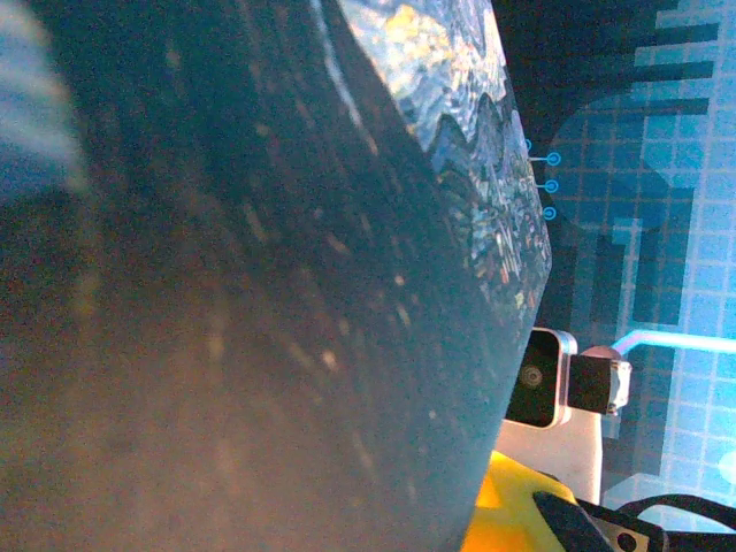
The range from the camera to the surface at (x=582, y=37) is 58.2 cm.
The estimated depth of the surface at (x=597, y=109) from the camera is 58.2 cm.
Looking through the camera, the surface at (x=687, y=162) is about 55.1 cm away.
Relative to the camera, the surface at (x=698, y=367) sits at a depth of 56.4 cm.
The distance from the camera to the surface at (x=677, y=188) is 55.7 cm.
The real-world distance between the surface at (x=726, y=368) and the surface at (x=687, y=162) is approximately 26.1 cm.
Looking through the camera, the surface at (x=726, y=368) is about 55.2 cm away.
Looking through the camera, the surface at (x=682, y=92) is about 54.8 cm away.
